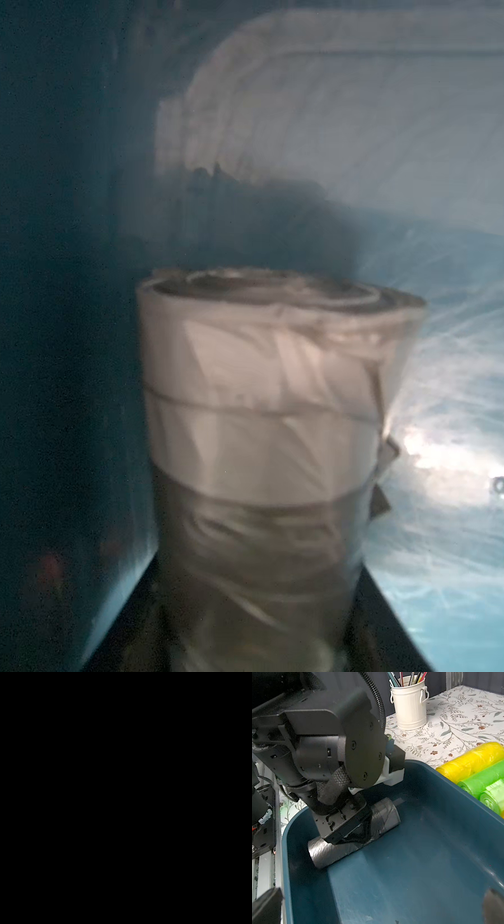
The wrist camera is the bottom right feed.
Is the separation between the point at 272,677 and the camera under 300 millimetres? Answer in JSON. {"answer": true}
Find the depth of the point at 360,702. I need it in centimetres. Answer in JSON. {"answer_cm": 14.2}
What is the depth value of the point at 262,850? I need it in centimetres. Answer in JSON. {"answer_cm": 37.9}
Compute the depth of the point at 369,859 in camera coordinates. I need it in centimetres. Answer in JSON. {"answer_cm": 31.4}
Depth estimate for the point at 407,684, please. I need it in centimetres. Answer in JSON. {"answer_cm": 57.4}
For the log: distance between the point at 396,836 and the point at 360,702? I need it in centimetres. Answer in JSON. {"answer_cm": 22.8}
